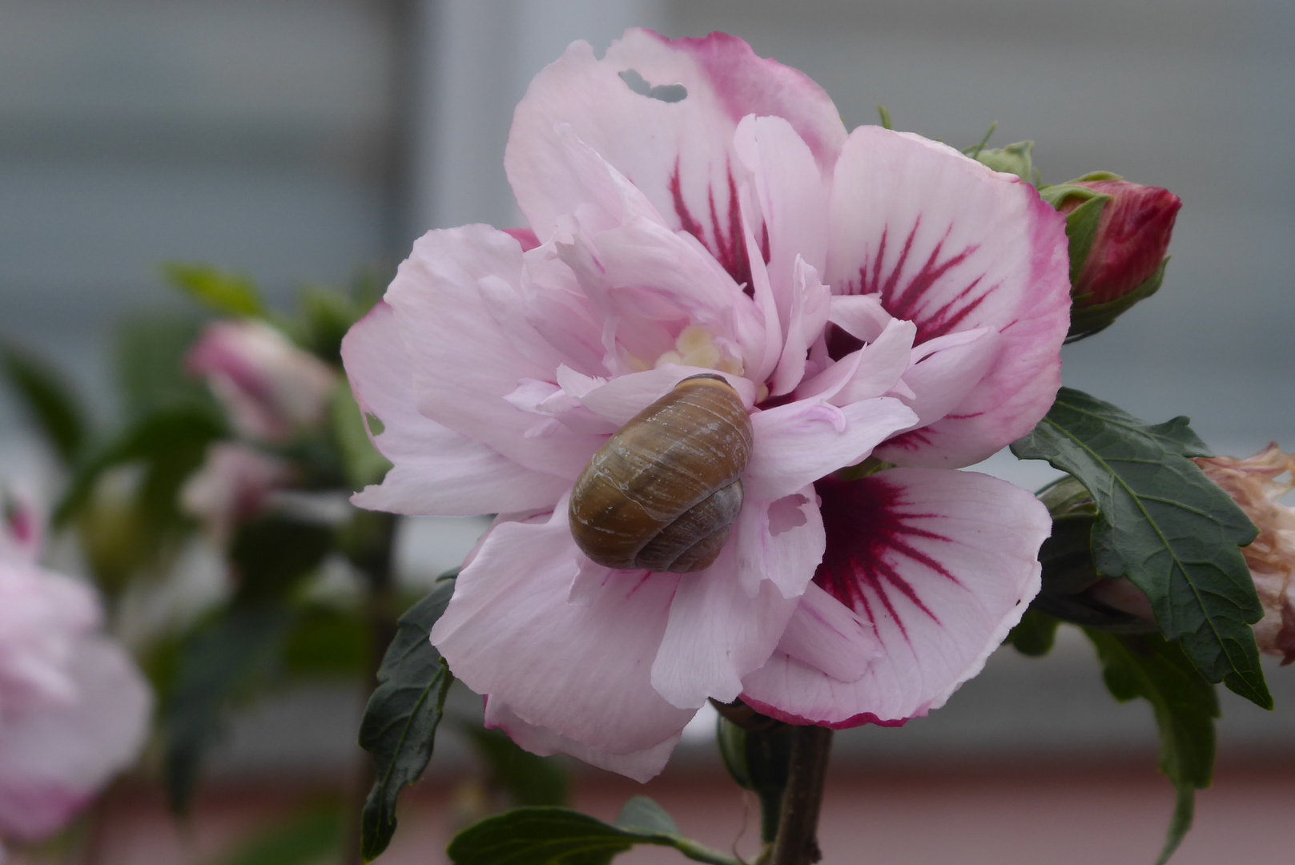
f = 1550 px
- Please check if the pink hibiscus flower at (814, 372)'s width goes beyond 2.1 in. (Y/N)
- Y
- Find the true width of the snail shell at (665, 482).
- 0.6 in, roughly.
- Identify whichever of the snail shell at (665, 482) and the pink hibiscus flower at (814, 372) lies farther from the camera.
- My answer is the pink hibiscus flower.
- What is the maximum extent of the snail shell at (665, 482)?
- Maybe 0.9 in.
